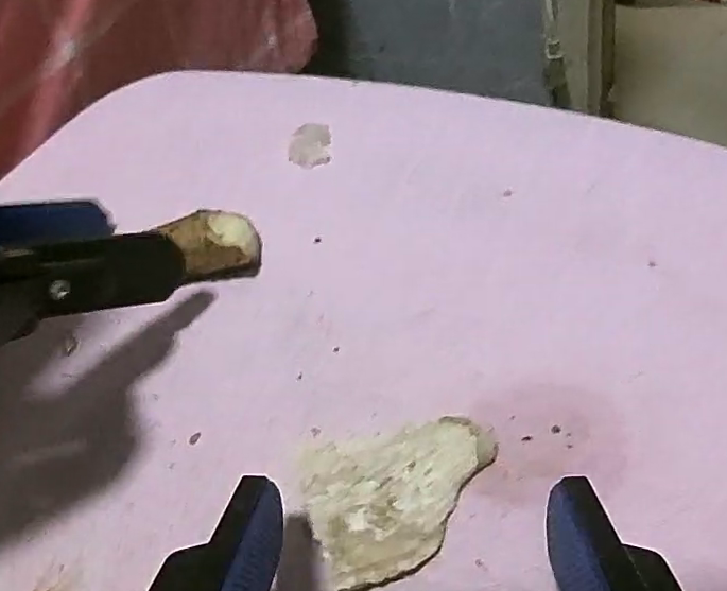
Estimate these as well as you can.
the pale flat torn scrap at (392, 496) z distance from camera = 134 mm
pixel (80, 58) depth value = 340 mm
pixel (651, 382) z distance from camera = 139 mm
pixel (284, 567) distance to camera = 127 mm
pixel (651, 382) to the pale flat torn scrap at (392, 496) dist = 65 mm
